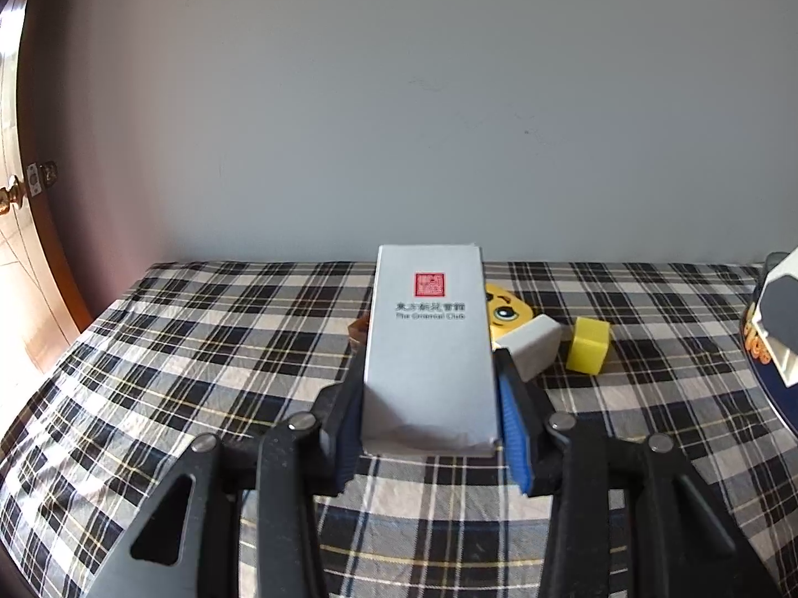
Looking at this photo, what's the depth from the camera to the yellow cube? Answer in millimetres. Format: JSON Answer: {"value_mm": 202}
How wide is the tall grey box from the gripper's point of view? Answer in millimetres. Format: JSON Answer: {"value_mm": 39}
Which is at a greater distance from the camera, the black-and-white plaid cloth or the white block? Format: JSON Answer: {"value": "black-and-white plaid cloth"}
